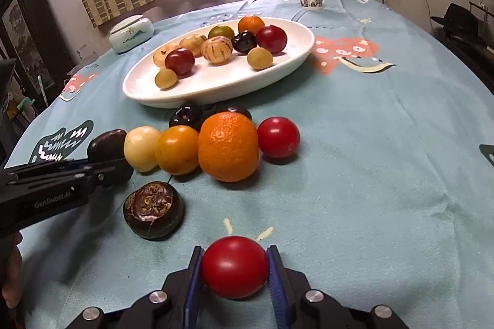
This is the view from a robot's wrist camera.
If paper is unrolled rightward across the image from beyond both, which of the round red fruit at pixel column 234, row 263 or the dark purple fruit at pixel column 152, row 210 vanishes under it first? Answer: The dark purple fruit
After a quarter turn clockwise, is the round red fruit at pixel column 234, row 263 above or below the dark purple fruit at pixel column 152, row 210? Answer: Below
